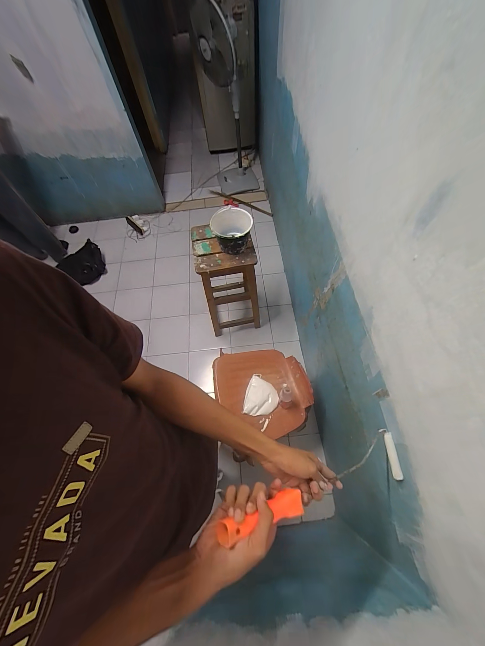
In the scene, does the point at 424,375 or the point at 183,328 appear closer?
the point at 424,375

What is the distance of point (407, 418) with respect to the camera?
24.28 inches

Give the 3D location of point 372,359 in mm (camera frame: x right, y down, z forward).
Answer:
(407, 113, 750)

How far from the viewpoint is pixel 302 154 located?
50.69 inches

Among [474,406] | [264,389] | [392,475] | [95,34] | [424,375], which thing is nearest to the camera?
[474,406]

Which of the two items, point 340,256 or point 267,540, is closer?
point 267,540

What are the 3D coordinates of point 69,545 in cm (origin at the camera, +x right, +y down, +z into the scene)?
(-14.8, 19.1, 20.5)

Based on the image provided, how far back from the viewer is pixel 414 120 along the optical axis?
0.507 m

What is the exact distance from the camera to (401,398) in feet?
2.065

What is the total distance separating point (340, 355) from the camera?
3.366 feet

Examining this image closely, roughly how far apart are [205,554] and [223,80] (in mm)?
2781

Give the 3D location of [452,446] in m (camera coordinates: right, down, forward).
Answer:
(0.422, 0.248, 0.483)

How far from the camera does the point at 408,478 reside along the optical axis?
2.071ft

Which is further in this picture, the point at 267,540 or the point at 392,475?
the point at 392,475

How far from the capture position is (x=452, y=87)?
1.362ft

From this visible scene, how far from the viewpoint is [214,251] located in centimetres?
118.0

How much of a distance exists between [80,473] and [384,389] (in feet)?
2.447

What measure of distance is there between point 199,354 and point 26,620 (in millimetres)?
1558

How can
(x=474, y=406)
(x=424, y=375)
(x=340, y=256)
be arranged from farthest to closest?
1. (x=340, y=256)
2. (x=424, y=375)
3. (x=474, y=406)

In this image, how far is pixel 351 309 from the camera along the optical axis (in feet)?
2.897

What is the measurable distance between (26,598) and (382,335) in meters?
0.772

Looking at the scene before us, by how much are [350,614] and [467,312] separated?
0.759 metres

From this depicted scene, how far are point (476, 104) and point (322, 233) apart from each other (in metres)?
0.821
